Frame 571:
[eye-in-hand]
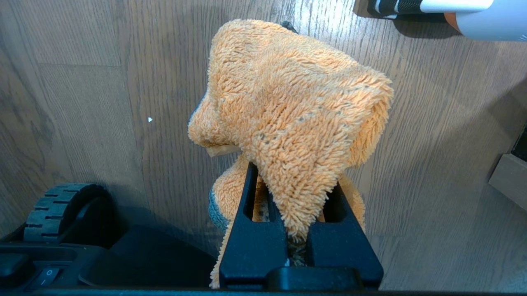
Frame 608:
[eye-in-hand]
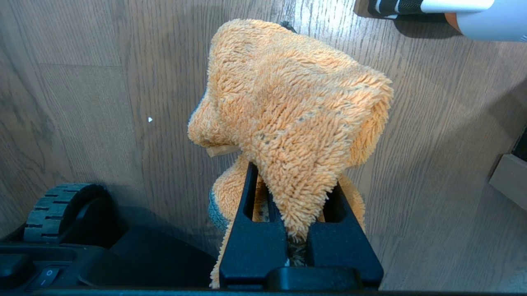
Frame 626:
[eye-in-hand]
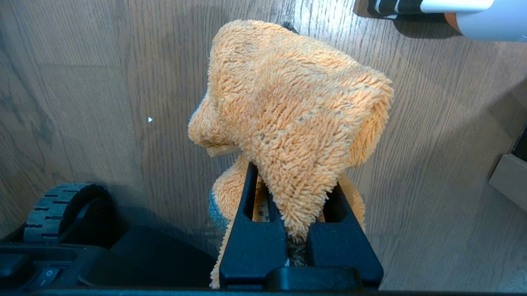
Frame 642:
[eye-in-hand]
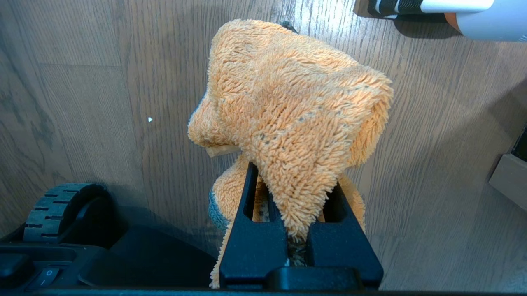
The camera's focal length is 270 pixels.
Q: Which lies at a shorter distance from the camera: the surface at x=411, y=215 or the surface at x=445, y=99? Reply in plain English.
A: The surface at x=445, y=99 is nearer the lens.
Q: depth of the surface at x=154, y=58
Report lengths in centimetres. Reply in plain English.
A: I'd estimate 38.8 cm.
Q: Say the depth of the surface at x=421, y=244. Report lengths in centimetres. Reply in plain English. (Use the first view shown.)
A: Estimated at 51.6 cm.
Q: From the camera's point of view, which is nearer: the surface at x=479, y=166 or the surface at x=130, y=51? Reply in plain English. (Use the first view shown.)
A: That would be the surface at x=130, y=51.
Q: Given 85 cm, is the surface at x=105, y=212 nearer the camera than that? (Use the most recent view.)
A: Yep.
